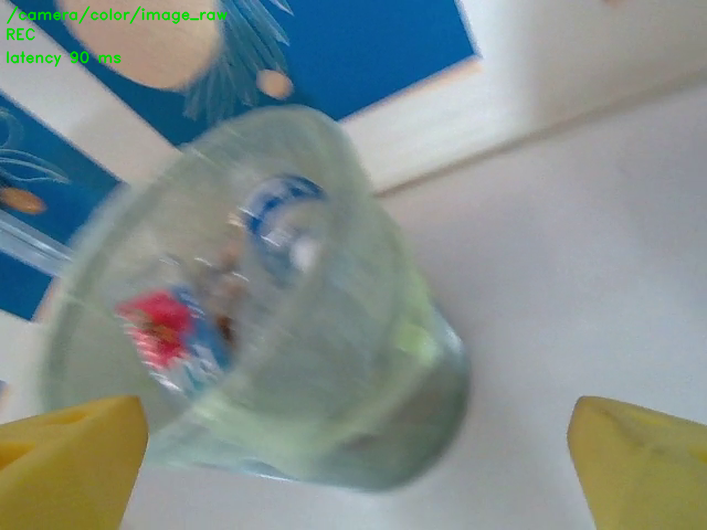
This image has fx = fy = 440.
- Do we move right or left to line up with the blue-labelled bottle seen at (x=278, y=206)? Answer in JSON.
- {"answer": "left"}
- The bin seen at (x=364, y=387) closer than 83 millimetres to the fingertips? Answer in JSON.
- {"answer": false}
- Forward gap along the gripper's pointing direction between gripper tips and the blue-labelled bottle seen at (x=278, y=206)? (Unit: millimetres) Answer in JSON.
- {"answer_mm": 205}
